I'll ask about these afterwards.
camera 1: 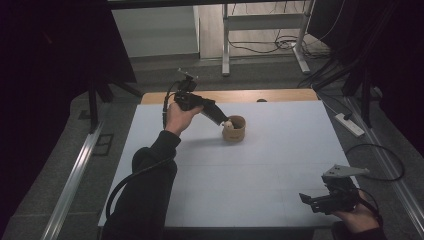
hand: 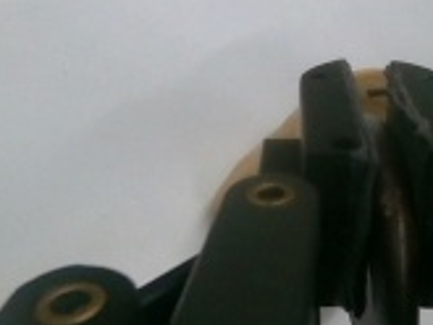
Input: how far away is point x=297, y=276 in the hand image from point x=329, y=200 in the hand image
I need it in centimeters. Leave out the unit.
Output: 2.5
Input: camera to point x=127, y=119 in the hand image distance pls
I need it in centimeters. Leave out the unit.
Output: 26.5
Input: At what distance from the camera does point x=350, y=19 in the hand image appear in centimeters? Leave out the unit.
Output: 33.2
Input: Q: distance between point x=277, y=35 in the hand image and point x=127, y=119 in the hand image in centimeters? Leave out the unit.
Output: 9.8
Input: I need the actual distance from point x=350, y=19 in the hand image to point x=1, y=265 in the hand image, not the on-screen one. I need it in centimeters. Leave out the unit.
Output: 22.5
